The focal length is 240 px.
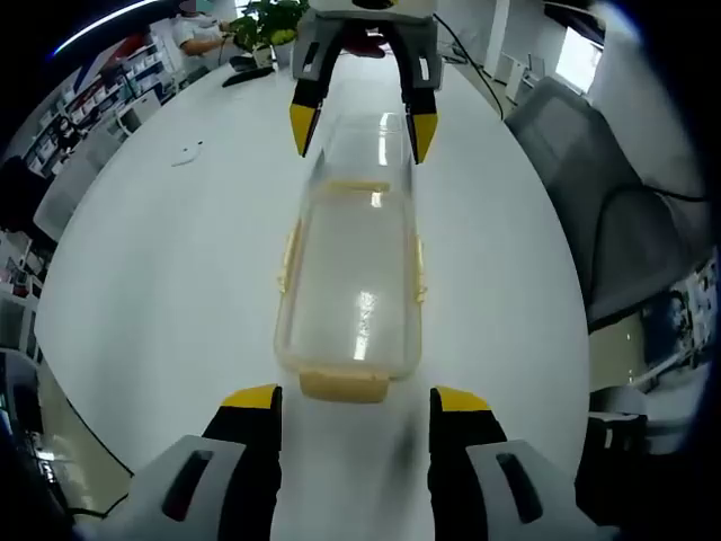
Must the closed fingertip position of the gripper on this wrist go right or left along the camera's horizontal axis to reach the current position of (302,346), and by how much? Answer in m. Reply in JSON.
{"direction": "left", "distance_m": 0.040}

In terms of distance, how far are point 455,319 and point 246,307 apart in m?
0.178

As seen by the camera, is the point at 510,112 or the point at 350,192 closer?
the point at 350,192

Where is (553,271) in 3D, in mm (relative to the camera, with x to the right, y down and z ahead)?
(224, -9, 204)

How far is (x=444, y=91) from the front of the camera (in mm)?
399

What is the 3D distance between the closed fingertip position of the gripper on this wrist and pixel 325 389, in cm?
4.3

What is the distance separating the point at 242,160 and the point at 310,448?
13.59 inches

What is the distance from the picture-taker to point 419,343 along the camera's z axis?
17.7 centimetres

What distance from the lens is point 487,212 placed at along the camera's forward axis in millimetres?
235

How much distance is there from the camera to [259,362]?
171mm

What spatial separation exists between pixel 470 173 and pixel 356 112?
0.706 feet

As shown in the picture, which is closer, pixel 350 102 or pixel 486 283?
pixel 486 283

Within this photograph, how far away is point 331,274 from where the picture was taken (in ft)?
0.663

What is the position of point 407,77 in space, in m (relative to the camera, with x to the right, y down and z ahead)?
(0.036, -0.145, 0.123)

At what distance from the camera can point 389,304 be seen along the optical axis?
0.191m

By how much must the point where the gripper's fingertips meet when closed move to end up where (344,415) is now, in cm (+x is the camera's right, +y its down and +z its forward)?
(-0.7, 5.0, 3.1)

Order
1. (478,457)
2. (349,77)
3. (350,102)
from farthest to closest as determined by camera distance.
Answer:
(349,77)
(350,102)
(478,457)

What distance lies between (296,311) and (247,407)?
11.1 cm

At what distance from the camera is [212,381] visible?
0.161 m

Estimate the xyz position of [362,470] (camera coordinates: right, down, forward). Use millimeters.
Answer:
(3, 143, 136)

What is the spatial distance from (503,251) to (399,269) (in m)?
0.117

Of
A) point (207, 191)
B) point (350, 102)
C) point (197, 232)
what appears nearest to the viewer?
point (197, 232)

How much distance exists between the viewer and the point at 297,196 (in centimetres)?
24.2

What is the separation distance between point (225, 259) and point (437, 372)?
21.6 cm

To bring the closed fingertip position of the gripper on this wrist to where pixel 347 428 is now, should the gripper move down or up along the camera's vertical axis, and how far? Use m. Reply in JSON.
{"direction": "down", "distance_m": 0.060}

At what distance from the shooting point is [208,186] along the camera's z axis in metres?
0.258

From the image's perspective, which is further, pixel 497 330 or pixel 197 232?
pixel 197 232
